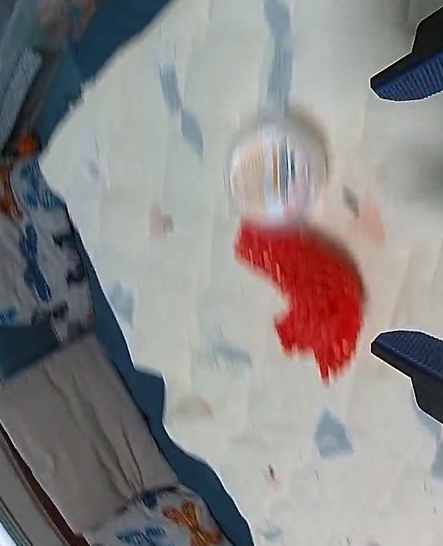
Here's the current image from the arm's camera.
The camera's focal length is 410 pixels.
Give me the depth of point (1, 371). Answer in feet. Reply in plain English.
4.2 feet from the camera.
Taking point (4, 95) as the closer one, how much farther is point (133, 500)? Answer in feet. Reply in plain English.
0.7 feet behind.
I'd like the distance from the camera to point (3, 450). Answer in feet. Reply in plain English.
5.7 feet.
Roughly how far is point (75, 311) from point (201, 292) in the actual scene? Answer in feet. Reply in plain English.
I get 3.6 feet.
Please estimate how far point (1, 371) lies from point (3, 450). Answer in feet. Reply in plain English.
Estimated: 2.6 feet.
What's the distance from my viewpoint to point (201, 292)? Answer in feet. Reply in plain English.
Roughly 1.2 feet.
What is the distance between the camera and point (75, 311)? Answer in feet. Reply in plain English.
It's about 4.4 feet away.
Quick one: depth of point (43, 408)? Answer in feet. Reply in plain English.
Point (43, 408) sits about 4.0 feet away.
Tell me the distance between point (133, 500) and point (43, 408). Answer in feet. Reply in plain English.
Approximately 1.5 feet.
